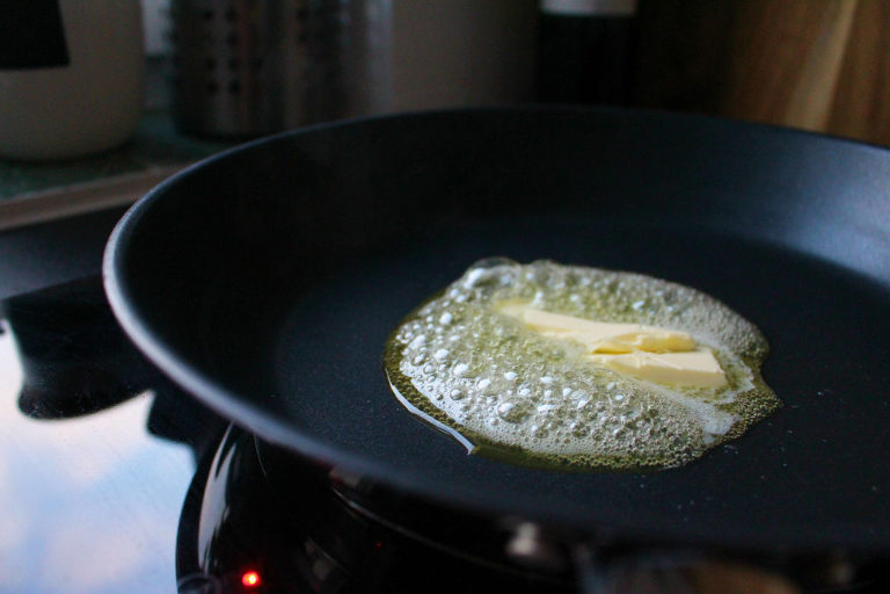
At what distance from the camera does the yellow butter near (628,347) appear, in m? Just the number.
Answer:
0.312
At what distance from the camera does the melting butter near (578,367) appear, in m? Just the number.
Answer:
0.309
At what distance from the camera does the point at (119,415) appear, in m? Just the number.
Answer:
0.285
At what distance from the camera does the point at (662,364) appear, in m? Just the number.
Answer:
0.304
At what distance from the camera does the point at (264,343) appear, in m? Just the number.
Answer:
0.309
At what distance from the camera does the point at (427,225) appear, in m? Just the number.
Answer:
0.377
